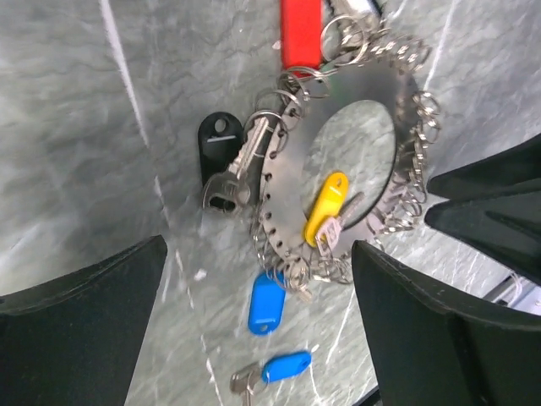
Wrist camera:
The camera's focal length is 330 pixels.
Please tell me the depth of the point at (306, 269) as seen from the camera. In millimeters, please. approx. 218 mm
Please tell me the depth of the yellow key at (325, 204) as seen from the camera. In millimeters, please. approx. 203 mm
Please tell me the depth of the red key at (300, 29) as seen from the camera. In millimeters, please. approx. 151 mm
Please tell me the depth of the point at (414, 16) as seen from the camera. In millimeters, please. approx. 193 mm
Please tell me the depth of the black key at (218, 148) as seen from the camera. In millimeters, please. approx. 152 mm
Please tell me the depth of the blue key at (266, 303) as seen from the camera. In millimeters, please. approx. 211 mm
